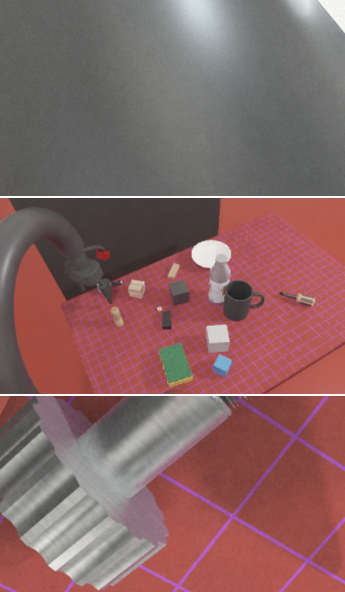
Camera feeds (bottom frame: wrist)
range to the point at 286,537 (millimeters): 127
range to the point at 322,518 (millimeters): 126
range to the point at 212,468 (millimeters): 117
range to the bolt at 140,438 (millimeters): 85
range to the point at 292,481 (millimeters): 121
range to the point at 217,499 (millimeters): 121
